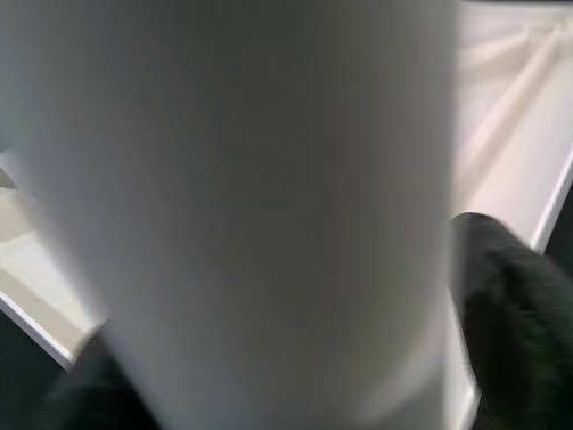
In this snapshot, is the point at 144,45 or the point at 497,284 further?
the point at 497,284

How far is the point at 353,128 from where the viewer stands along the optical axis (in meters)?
0.062

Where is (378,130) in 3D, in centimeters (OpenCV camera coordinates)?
(1.3, -1.2, 6.5)

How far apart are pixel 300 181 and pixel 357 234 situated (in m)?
0.014

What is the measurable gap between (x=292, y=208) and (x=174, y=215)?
0.015m

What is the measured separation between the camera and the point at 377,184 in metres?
0.068

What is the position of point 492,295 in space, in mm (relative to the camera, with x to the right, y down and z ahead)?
(33, 13, 73)

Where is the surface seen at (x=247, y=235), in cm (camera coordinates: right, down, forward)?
(-0.5, 0.3, 6.1)

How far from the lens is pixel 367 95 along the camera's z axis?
0.204 ft

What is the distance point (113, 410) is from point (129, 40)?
51mm

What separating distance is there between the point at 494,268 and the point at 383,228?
20 mm

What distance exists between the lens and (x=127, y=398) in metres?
0.070

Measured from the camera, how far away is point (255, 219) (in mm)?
60

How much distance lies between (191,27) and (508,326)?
0.061 meters

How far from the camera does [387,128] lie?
67 mm

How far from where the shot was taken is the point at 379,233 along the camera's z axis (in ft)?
0.232

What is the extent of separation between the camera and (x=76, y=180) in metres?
0.062

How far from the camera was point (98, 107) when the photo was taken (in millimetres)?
56
